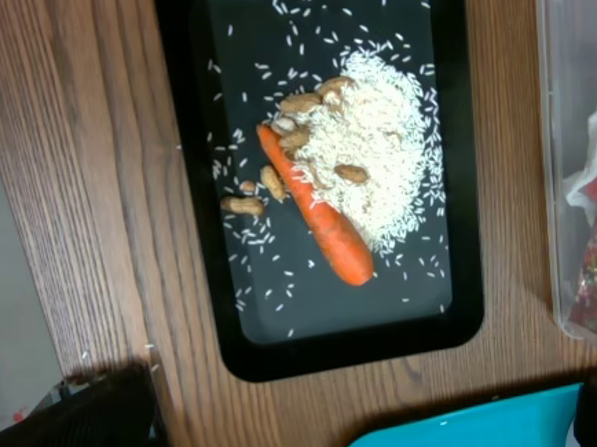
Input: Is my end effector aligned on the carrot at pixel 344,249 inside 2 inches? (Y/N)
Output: N
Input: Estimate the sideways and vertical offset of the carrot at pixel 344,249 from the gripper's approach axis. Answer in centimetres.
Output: 1.5 centimetres left; 7.4 centimetres down
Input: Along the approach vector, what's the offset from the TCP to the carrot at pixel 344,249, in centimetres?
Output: roughly 20.5 centimetres
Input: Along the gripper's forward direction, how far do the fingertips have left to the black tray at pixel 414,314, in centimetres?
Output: roughly 22.1 centimetres
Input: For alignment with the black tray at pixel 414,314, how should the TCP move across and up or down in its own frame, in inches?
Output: 1.5 inches right; 5.5 inches down
